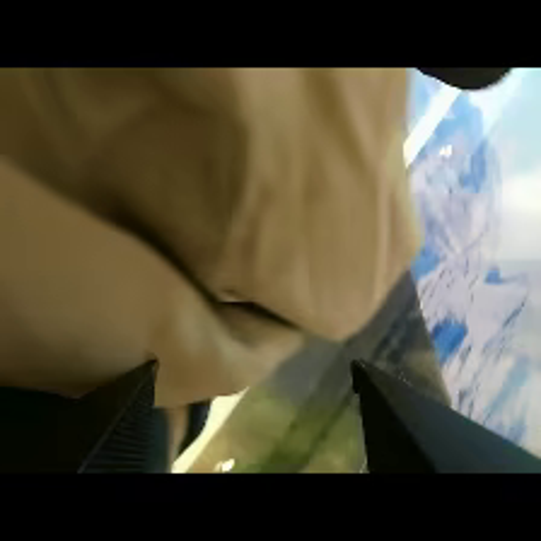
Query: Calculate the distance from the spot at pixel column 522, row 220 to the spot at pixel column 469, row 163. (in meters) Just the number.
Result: 0.173
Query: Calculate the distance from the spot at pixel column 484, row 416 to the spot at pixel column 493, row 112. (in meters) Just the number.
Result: 0.409
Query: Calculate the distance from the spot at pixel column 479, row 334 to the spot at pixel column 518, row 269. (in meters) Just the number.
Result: 0.106
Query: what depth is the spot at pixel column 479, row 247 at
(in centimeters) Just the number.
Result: 65.9
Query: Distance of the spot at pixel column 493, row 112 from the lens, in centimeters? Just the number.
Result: 60.3
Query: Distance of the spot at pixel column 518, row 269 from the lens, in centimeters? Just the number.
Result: 74.5
